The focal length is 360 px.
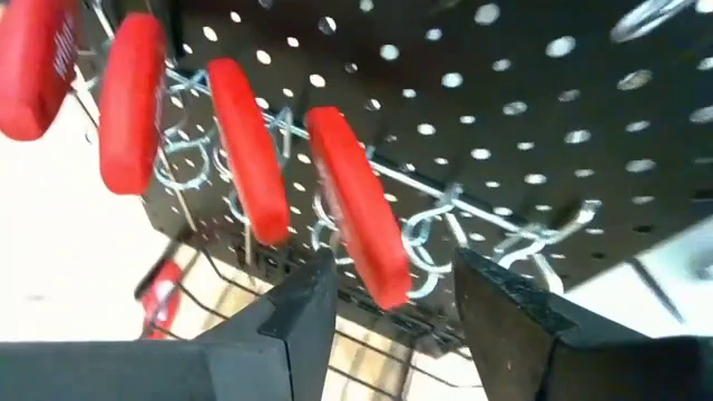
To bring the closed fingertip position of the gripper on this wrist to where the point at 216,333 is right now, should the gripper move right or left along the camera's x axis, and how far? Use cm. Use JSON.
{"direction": "left", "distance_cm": 3.5}

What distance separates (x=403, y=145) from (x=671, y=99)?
3.58 inches

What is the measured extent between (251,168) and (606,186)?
13.2cm

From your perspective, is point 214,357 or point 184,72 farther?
point 184,72

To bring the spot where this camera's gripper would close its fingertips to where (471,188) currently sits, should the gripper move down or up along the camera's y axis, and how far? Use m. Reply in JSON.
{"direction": "up", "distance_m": 0.024}

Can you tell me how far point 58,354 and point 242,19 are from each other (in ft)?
0.46

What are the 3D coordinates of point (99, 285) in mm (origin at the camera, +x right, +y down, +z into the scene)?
(-244, 78, 330)

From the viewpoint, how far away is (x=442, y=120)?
142 mm

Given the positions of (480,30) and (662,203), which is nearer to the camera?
(480,30)

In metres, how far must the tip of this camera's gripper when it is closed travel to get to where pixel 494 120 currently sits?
0.07

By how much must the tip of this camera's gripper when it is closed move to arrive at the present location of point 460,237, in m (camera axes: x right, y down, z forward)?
(0.041, 0.001, 0.081)

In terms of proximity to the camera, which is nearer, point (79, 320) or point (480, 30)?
point (480, 30)

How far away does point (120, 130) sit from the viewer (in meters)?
0.12

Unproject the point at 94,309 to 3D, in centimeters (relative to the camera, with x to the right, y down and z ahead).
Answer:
(-24.1, 9.6, 31.9)

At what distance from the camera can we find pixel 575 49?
108mm

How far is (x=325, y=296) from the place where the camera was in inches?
3.29

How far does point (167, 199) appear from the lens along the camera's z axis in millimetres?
302

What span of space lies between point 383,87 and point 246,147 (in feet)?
0.19

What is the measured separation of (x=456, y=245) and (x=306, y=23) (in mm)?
132

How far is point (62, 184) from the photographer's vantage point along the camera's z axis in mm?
374

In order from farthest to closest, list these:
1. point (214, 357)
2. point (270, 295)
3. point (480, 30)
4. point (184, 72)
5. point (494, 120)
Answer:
point (184, 72)
point (494, 120)
point (480, 30)
point (270, 295)
point (214, 357)

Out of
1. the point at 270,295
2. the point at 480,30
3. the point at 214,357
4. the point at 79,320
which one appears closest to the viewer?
the point at 214,357

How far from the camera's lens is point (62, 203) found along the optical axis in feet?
1.19

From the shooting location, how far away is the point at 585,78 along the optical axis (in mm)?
113

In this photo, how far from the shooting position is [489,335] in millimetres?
81

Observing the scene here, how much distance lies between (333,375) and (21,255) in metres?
0.31

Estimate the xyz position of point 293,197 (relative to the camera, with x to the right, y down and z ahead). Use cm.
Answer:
(-4.4, -0.2, 22.6)
